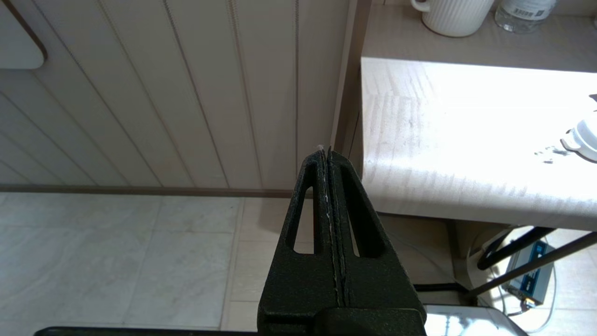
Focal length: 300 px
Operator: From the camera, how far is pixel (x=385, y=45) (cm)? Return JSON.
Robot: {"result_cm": 45}
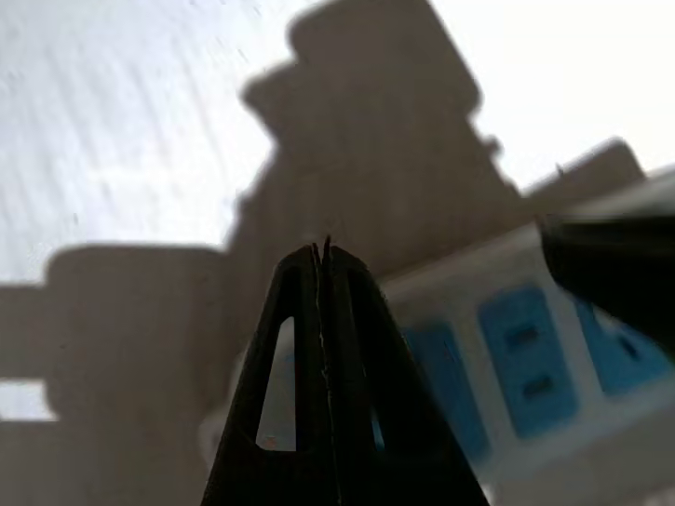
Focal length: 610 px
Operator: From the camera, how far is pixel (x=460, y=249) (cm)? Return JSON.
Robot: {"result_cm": 19}
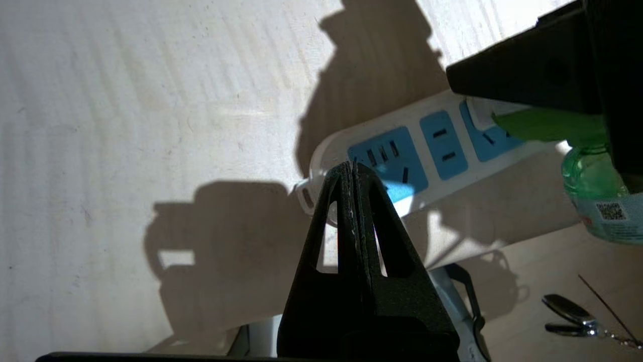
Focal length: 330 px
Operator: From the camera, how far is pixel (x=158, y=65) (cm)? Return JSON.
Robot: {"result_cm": 18}
